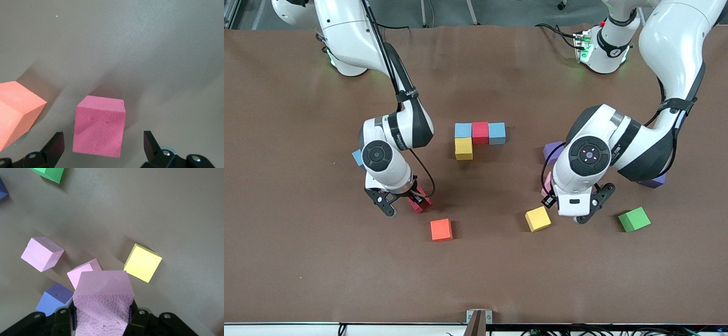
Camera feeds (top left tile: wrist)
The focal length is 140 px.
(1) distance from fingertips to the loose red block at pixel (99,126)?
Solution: approximately 10 mm
